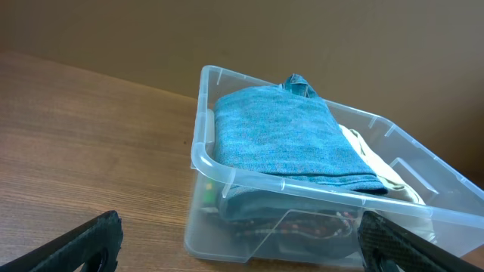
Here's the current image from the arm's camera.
Input: Would the gripper still be short of the container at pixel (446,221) after advancing 30 centimetres in the direction it points?
Output: no
Input: how far left or right do the fingers have to go to be in line with the container
Output: 20.4 centimetres to the right
